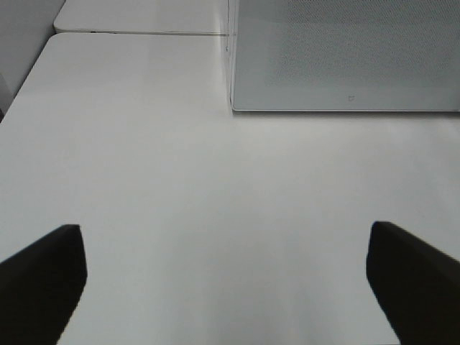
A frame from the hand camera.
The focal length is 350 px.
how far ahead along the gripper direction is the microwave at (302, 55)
0.365 m.
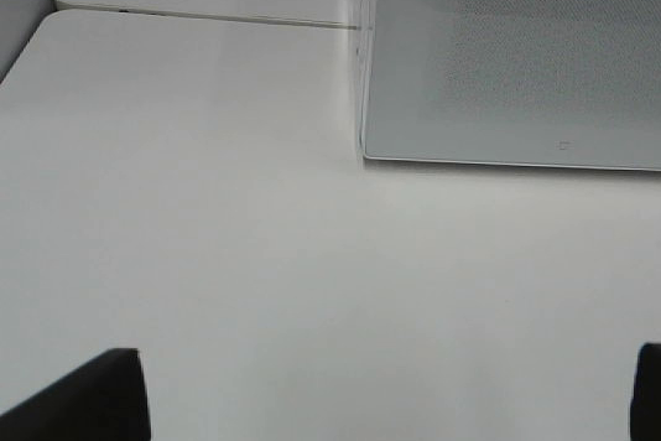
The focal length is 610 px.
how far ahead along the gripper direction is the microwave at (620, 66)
0.352 m.
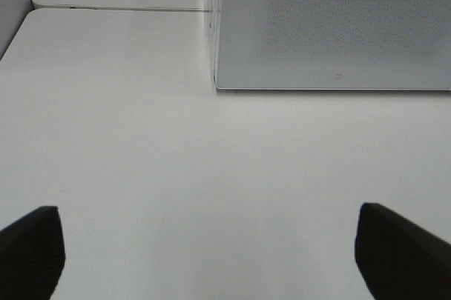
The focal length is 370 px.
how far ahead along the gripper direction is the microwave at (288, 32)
0.346 m.
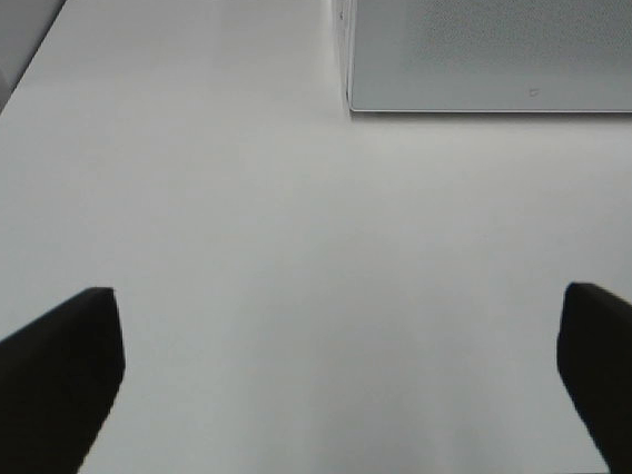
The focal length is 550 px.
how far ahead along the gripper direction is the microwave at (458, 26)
0.364 m.
